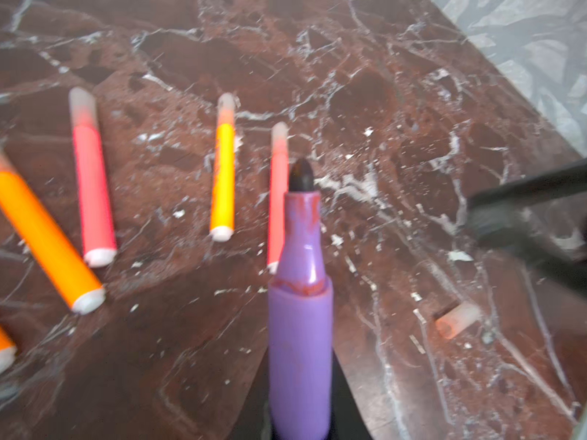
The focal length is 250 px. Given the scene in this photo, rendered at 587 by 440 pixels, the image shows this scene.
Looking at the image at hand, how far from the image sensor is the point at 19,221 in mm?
149

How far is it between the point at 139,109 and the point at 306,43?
227mm

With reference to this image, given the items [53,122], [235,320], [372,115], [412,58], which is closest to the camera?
[235,320]

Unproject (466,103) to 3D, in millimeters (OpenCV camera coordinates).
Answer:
(269, -169, 375)

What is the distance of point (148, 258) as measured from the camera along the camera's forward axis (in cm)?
17.0

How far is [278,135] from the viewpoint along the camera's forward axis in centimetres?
22.9

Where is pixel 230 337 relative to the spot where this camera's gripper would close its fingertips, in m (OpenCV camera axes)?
(-0.043, 0.021, 0.068)

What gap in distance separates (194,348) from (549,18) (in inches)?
29.39

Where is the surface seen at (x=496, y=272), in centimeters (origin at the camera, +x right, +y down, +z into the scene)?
(20.8, 5.0, 24.6)

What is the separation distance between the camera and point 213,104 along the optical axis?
0.24m

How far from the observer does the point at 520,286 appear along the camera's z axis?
0.807 ft

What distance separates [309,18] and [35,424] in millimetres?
460

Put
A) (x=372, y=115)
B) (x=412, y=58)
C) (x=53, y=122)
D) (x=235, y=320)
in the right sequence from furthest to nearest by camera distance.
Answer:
(x=412, y=58), (x=372, y=115), (x=53, y=122), (x=235, y=320)

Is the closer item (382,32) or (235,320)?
(235,320)

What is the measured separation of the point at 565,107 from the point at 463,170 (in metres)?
0.38

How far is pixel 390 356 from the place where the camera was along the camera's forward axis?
18.3 cm

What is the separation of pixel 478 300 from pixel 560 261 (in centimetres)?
15.7

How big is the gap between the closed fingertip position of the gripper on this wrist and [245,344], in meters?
0.08

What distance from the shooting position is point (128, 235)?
17.2cm

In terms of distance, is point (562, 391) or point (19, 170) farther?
point (562, 391)

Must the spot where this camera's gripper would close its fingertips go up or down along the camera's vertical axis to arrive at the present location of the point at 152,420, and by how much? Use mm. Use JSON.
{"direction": "down", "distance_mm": 50}

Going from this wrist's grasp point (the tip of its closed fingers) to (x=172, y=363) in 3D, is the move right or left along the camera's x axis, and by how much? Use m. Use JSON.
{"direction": "left", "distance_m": 0.074}

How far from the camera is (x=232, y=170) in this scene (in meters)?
0.20

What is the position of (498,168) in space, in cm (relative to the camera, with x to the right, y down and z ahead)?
(27.9, -6.6, 32.6)

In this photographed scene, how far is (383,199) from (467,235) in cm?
10.1

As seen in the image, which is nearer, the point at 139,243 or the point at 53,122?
the point at 139,243

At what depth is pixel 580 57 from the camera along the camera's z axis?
0.43m
